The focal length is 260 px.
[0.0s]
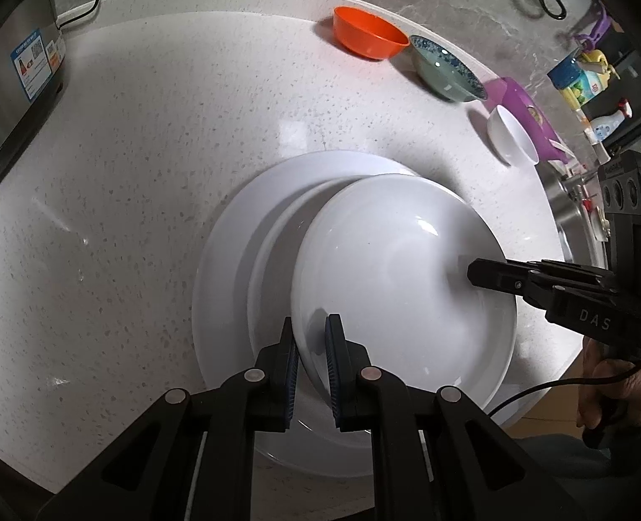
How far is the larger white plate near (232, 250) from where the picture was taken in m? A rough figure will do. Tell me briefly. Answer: Somewhere near 0.14 metres.
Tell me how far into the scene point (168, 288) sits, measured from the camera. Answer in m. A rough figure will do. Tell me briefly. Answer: Its depth is about 0.13 metres.
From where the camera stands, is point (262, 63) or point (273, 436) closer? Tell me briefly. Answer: Point (273, 436) is closer to the camera.
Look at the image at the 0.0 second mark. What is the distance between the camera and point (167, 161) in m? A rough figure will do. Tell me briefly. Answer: That's 0.15 metres.
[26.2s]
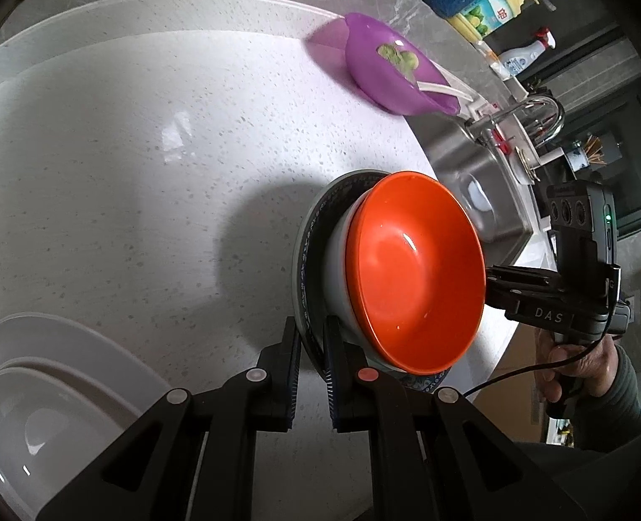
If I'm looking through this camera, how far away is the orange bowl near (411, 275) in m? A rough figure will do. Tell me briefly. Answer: 0.18 metres or so.
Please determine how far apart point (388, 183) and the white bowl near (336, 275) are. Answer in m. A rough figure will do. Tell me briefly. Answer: I'd say 0.06 metres.
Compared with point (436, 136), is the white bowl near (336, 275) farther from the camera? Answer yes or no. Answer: No
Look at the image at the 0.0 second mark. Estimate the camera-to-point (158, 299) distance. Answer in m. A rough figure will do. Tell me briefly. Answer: It's about 0.13 metres away.
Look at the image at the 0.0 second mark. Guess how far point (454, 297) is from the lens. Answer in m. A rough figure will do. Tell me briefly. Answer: Its depth is about 0.16 metres.
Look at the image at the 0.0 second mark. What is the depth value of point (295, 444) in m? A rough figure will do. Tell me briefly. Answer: Estimated at 0.12 metres.
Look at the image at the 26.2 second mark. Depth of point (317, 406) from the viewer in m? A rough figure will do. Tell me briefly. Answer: About 0.15 metres.
